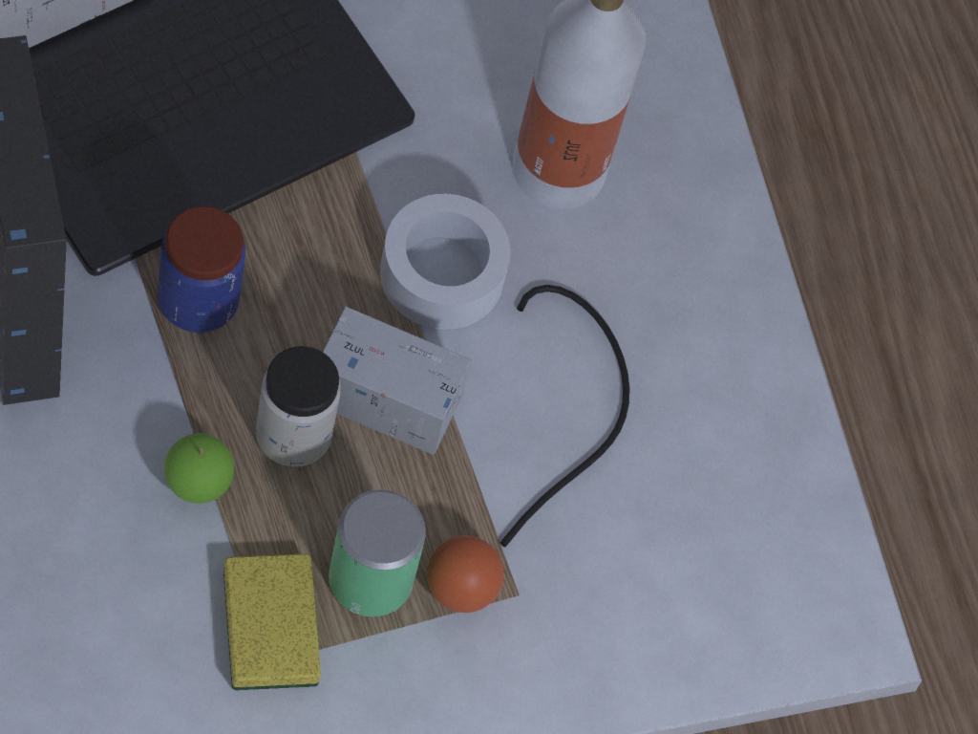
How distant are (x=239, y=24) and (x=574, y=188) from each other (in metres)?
0.353

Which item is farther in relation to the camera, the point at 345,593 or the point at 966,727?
the point at 966,727

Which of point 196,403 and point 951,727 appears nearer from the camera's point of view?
point 196,403

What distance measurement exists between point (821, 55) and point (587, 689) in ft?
4.393

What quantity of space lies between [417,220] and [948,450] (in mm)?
1002

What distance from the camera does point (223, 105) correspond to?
3452mm

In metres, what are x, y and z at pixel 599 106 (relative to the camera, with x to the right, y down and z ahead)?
(0.097, -0.228, 3.298)

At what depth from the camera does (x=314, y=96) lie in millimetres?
3468

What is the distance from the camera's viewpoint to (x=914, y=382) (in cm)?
420.2

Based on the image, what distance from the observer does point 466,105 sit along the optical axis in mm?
3497

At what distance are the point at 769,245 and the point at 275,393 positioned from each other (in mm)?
529

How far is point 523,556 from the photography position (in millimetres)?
3297

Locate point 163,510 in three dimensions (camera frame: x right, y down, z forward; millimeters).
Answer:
(-283, 125, 3275)

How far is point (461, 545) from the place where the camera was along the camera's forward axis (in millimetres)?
3223

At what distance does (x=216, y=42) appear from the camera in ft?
11.418

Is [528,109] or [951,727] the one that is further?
[951,727]

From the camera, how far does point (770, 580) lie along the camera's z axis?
331.5 centimetres
